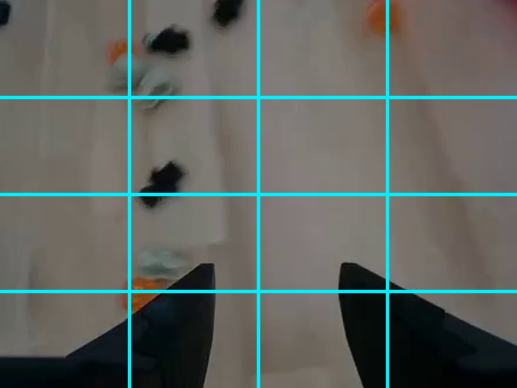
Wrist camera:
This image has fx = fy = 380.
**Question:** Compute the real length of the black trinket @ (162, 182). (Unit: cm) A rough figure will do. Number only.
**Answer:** 3

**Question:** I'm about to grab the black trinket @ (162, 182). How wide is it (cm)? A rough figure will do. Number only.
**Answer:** 2

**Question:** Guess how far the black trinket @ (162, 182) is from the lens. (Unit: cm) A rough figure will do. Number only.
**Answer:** 25

